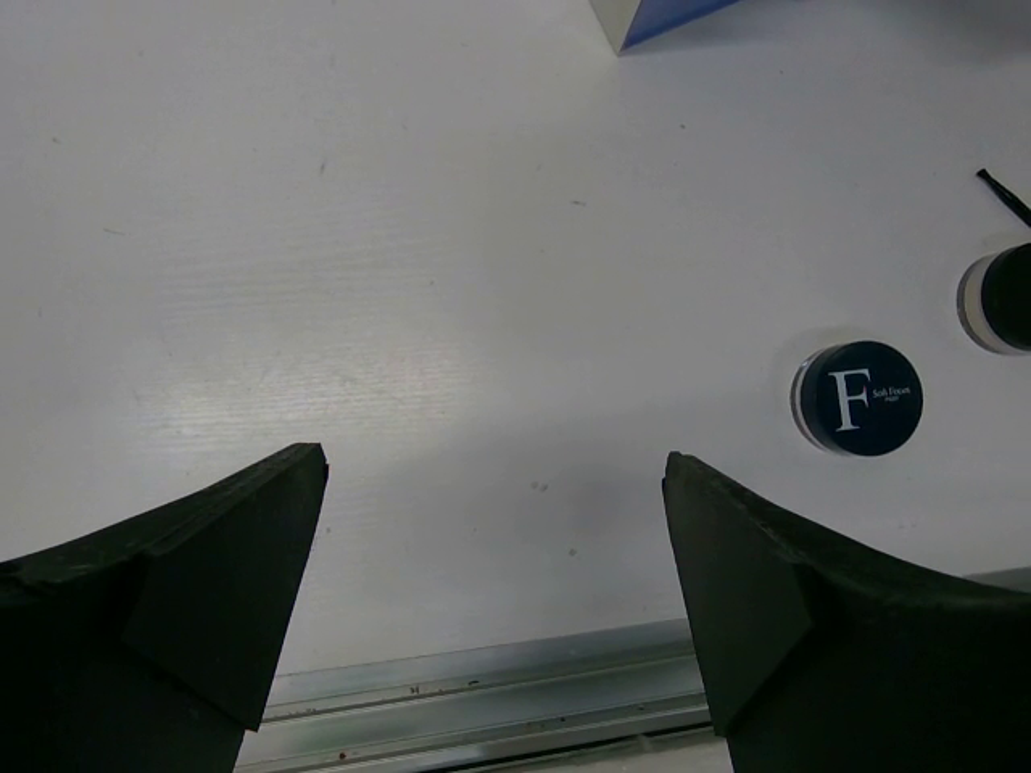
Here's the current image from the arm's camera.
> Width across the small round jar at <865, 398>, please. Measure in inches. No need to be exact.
Around 3 in
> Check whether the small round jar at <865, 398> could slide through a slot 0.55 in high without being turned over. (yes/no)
No
